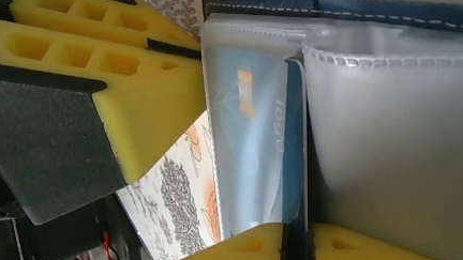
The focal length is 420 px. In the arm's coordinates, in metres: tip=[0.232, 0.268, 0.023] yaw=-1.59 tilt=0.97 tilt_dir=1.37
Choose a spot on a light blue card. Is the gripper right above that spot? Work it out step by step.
Light blue card: pixel (296, 137)
Where the gripper would land: (345, 220)
Error right in the image: about 0.000 m
Error up in the image: about 0.026 m
Image right, in the arm's axes = (cos(yaw), sin(yaw)) = (cos(-1.59), sin(-1.59)) = (-0.019, -1.000)
Image up, in the arm's axes = (-sin(yaw), cos(yaw)) = (1.000, -0.019)
Move = error right * image right + error up * image up = 0.000 * (-0.019, -1.000) + 0.026 * (1.000, -0.019) = (0.026, 0.000) m
Goal = tip + move = (0.232, 0.268) + (0.026, 0.000) = (0.258, 0.268) m
Distance to move = sqrt(0.026^2 + 0.000^2) = 0.026 m
Lined up (within 0.02 m)? 0.026 >= 0.02, so no
